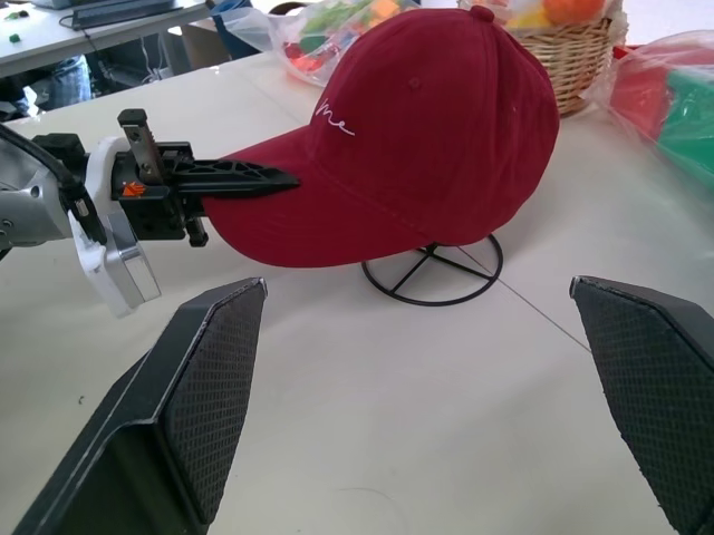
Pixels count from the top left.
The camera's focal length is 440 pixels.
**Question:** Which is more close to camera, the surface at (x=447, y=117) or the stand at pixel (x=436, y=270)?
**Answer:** surface at (x=447, y=117)

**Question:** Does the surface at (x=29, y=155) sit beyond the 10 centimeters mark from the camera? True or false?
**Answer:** True

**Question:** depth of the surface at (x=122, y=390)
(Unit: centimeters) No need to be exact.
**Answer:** 6

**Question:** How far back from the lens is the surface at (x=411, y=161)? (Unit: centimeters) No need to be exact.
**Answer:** 28

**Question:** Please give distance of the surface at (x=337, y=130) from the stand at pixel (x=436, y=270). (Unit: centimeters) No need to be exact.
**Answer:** 16

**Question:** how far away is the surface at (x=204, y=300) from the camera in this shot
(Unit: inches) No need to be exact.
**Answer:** 3

